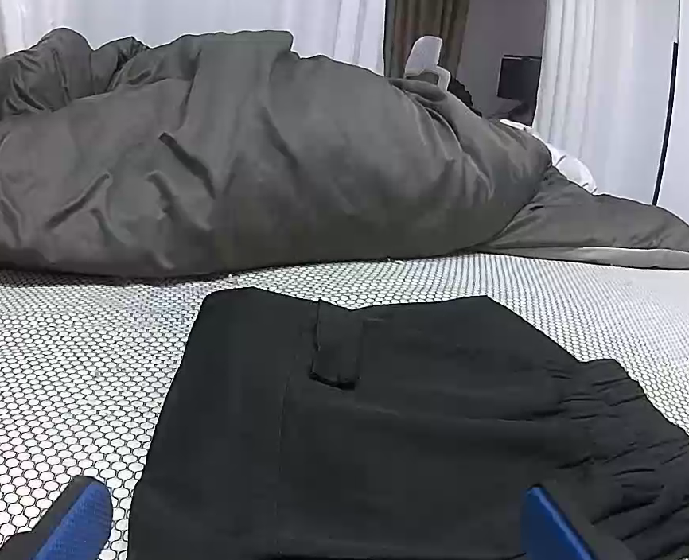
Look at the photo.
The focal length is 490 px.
The depth of the grey duvet at [186, 158] is 631 mm.
The point at [438, 233] sits 715 mm from the camera.
Looking through the camera, the point at [499, 179] is about 774 mm away.
From the camera, the point at [182, 188] is more distant than the point at [119, 317] by 143 mm.
